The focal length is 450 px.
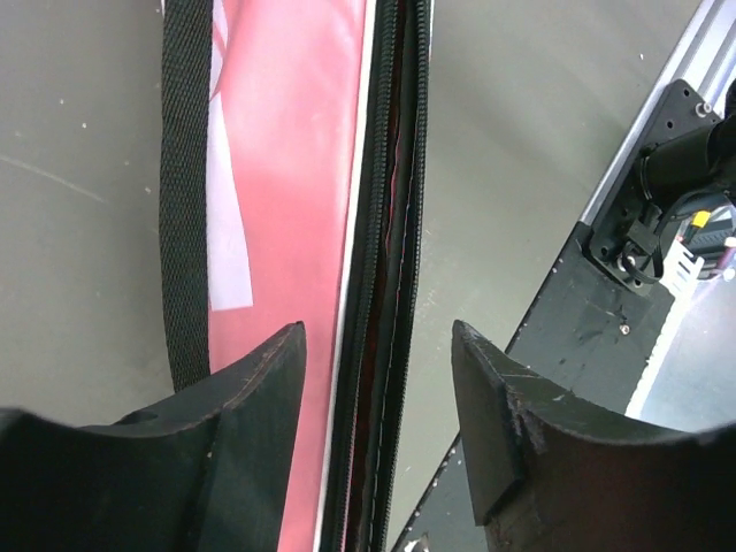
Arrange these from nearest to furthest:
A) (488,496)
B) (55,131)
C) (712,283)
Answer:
(488,496) < (55,131) < (712,283)

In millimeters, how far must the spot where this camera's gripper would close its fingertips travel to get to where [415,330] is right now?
158

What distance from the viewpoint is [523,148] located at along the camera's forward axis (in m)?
0.347

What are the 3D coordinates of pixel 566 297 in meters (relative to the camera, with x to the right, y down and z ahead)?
(0.149, 0.016, 0.346)

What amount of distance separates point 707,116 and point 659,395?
259mm

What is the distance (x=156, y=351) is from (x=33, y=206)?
3.96 inches

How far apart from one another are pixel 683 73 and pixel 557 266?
0.242 m

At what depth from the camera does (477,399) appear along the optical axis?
0.359 ft

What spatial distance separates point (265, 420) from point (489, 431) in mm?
50

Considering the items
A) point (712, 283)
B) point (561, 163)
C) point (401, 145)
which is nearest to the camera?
point (401, 145)

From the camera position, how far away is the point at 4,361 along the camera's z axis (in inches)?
8.97

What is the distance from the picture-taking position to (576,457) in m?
0.055

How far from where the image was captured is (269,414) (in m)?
0.103

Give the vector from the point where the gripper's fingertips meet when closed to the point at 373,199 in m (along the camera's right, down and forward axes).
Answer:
(-0.001, -0.045, 0.004)

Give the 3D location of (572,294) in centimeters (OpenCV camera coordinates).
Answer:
(15.4, 1.4, 34.8)

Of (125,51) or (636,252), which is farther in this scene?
(636,252)

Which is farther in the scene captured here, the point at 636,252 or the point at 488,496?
the point at 636,252

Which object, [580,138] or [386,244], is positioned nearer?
[386,244]

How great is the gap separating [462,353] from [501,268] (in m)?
0.214

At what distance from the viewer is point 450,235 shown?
320 mm

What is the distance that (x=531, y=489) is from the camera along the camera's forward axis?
71 mm

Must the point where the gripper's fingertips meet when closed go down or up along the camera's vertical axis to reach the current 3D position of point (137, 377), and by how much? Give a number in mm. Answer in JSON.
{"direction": "down", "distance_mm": 37}

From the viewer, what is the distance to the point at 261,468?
0.097 metres

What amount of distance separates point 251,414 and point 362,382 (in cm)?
7.8

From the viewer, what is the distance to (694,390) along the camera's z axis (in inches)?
14.97

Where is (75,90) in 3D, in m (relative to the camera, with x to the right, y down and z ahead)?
(-0.167, -0.104, 0.249)

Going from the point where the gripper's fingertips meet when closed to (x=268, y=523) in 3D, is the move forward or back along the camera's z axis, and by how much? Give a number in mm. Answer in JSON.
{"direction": "back", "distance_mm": 46}
